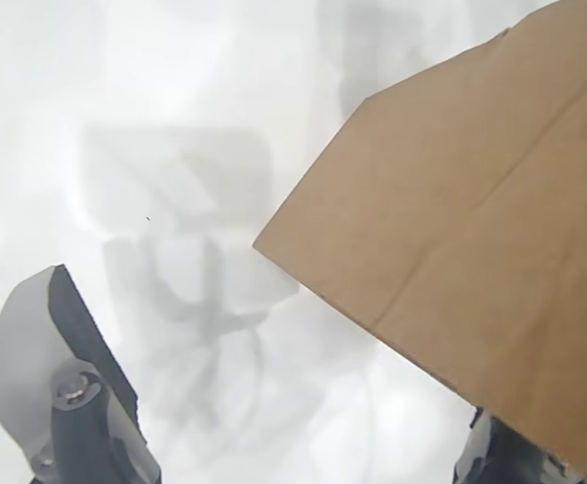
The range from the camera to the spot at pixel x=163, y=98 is 153 millimetres.
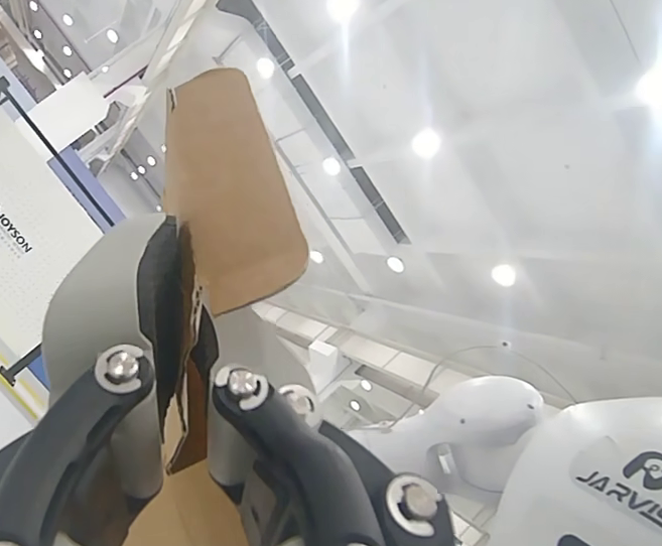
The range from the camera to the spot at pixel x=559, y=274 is 5279 millimetres.
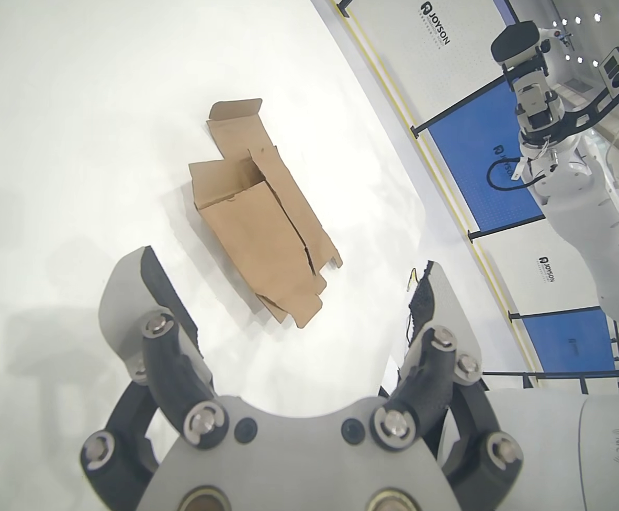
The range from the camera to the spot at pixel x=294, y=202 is 276 millimetres.
